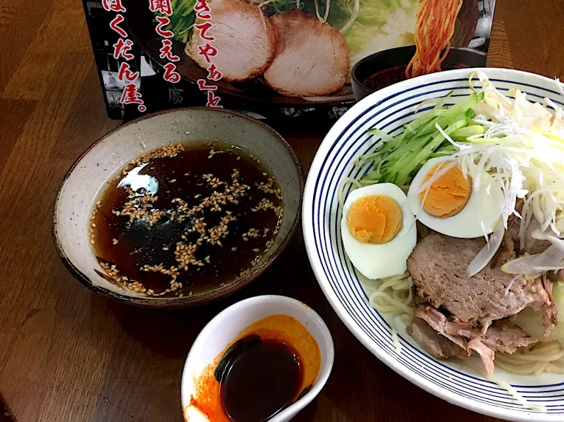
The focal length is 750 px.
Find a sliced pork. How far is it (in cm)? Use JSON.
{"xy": [474, 290], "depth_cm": 39.5}
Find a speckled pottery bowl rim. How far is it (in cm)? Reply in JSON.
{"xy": [196, 297], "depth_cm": 38.7}
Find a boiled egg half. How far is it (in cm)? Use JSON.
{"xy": [378, 230], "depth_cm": 41.5}
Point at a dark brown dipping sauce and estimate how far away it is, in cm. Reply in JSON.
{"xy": [186, 220], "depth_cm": 45.8}
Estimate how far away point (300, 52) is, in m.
0.480
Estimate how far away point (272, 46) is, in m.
0.480
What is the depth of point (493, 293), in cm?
39.1
